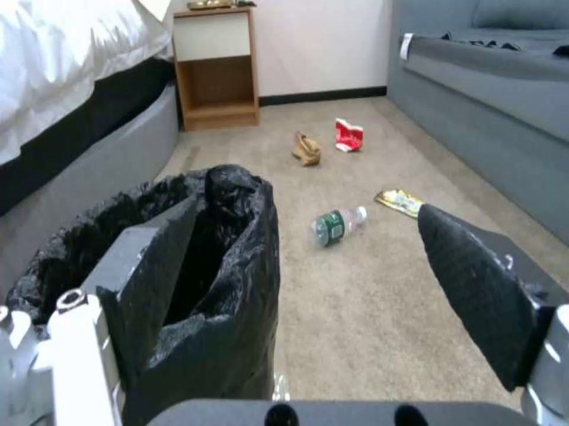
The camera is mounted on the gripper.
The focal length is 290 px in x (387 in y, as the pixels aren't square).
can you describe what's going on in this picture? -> a robot's gripper is in a room with some litter on the floor, including a clear plastic bottle with a green label, a yellowish wrapper, a crumpled brown item and a red and white one. a container lined with a black plastic bag is at the left, by a bed with white bedding. there's a small wooden cabinet at the back and a grey sofa on the right.
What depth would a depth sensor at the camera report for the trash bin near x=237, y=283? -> about 0.238 metres
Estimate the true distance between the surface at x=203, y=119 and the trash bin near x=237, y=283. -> about 1.425 metres
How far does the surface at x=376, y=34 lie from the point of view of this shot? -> about 1.713 metres
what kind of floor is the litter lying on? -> beige carpet
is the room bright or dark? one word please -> bright
